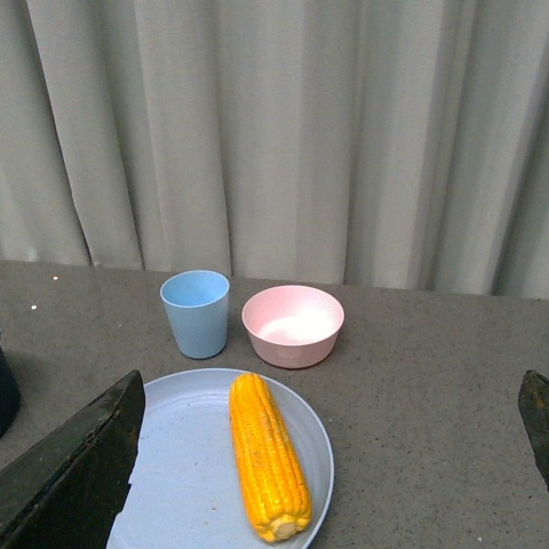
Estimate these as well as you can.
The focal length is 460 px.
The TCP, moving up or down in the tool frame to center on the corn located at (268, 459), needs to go 23.1 cm down.
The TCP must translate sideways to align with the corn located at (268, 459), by 2.2 cm to the left.
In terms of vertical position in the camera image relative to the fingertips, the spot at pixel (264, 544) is further down.
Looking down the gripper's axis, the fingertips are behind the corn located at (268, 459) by 16.3 cm.
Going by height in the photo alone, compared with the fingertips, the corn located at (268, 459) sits lower.
